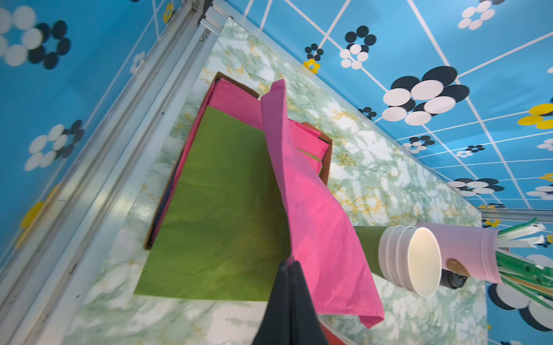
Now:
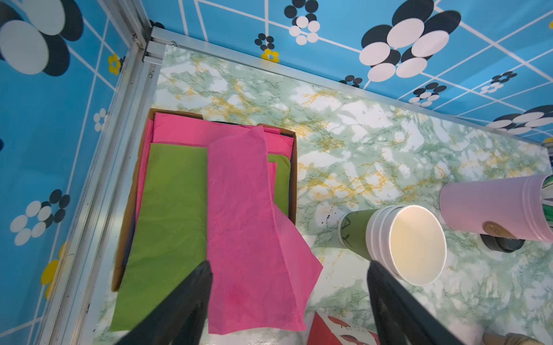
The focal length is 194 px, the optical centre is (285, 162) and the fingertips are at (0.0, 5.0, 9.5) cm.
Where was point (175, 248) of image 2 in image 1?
[213, 219]
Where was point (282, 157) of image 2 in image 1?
[316, 158]
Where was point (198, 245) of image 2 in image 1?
[237, 221]
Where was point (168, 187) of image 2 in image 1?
[215, 155]
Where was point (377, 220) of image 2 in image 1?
[393, 235]
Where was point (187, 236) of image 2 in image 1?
[227, 209]
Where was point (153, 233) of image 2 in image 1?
[193, 197]
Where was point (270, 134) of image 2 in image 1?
[310, 135]
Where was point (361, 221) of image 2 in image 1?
[372, 234]
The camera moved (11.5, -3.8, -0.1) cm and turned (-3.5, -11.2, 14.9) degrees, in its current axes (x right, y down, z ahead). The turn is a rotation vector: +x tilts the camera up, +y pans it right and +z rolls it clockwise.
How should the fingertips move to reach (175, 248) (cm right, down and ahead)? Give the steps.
In image 1: (213, 219)
Lens distortion: small
With the camera's turn undone = (213, 219) rotated by (3.5, 11.2, -14.9) degrees = (268, 215)
Disparity in x = 268 - 175 = 93 px
Pixels from centre = 268 - 285 = -17 px
Depth = (focal length * move right - pixels from centre * move ahead) / disparity = (194 * 11.5 - (-17) * (-0.1)) / 93 = (2231 - 1.7) / 93 = 2229.3 / 93 = 24.0 cm
Right of the camera ≈ -13.7 cm
Down from the camera ≈ 10.1 cm
Offset = (right, down, depth) - fingertips = (-13.7, 10.1, 24.0) - (0.0, 5.0, 9.5) = (-13.7, 5.1, 14.5) cm
Between the fingers? no
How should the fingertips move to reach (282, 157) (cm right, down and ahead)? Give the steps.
In image 1: (316, 158)
Lens distortion: small
With the camera's turn undone = (316, 158) rotated by (3.5, 11.2, -14.9) degrees = (353, 132)
Disparity in x = 353 - 282 = 71 px
Pixels from centre = 353 - 285 = 68 px
Depth = (focal length * move right - pixels from centre * move ahead) / disparity = (194 * 11.5 - 68 * (-0.1)) / 71 = (2231 - (-6.8)) / 71 = 2237.8 / 71 = 31.5 cm
Right of the camera = (x - centre x) * depth / focal length = (282 - 285) * 31.5 / 194 = -0.5 cm
Down from the camera = (y - centre y) * depth / focal length = (157 - 162) * 31.5 / 194 = -0.8 cm
Offset = (right, down, depth) - fingertips = (-0.5, -0.8, 31.5) - (0.0, 5.0, 9.5) = (-0.5, -5.8, 22.0) cm
Between the fingers? no
